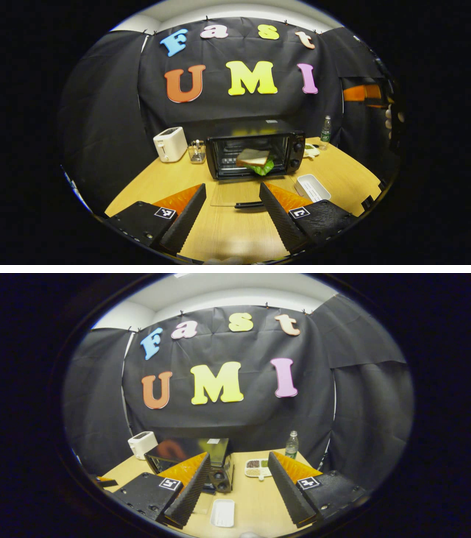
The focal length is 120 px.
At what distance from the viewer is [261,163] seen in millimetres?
343

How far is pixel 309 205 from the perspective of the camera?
6.4 cm

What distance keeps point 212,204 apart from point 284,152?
0.30 meters

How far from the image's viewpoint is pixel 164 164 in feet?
1.61

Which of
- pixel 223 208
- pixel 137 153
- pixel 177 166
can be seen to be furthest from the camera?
pixel 137 153

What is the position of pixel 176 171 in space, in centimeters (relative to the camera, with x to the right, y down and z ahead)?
(-24.9, 18.0, 44.1)

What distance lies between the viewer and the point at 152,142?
2.439ft

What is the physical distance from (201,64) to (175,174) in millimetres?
746

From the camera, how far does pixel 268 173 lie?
37.4 cm

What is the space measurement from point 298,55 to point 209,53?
661mm

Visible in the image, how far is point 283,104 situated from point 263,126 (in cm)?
40.5

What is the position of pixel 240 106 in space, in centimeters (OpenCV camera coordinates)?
(3.9, -19.9, 69.6)

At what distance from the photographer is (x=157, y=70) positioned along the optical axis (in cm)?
58.8

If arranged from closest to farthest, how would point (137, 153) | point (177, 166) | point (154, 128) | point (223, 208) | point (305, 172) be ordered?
point (223, 208)
point (305, 172)
point (177, 166)
point (137, 153)
point (154, 128)

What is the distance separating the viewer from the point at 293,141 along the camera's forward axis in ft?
1.08

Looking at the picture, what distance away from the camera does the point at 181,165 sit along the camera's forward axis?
494mm

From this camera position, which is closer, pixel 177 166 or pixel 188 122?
pixel 177 166

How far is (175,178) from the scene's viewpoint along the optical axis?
0.40 meters

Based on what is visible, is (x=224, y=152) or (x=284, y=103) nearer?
(x=224, y=152)

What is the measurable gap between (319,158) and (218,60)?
2.863ft

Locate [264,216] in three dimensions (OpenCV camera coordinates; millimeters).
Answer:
(80, 243, 229)

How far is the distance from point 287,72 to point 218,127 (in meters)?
0.65
